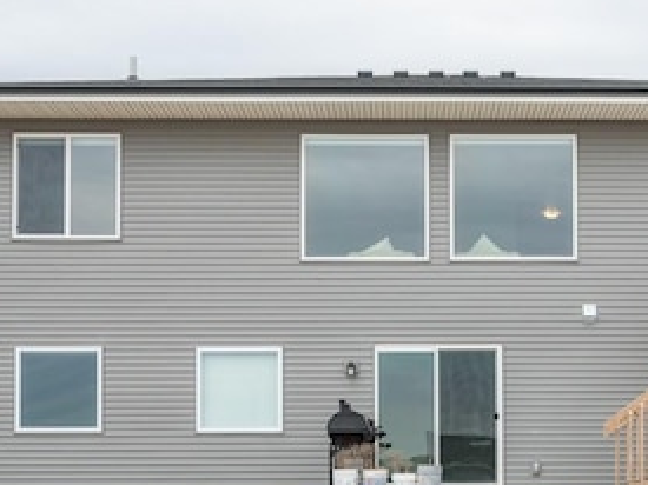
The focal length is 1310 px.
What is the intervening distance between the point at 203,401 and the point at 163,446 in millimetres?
723

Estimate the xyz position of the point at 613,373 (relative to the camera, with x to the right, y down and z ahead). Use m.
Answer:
(3.56, 1.60, 15.78)

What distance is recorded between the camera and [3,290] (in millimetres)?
16608

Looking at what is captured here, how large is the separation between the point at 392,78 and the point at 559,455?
5.76 metres

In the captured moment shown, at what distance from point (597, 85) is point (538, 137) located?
0.99 meters

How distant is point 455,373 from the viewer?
16.0 metres

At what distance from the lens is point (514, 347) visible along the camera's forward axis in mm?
15908

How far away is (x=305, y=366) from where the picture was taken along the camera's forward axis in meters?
16.1

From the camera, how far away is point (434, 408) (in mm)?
15806

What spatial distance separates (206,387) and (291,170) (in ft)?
9.47

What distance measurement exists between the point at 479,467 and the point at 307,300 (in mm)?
2951

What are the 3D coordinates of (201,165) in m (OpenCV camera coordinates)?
(-1.51, -0.94, 16.62)

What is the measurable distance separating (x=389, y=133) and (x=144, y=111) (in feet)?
9.83

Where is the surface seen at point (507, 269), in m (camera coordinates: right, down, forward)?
(2.28, 0.33, 16.13)

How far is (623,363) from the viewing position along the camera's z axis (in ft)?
51.8

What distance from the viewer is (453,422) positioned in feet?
51.7

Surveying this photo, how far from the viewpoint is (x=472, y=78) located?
722 inches

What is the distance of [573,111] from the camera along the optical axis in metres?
15.9
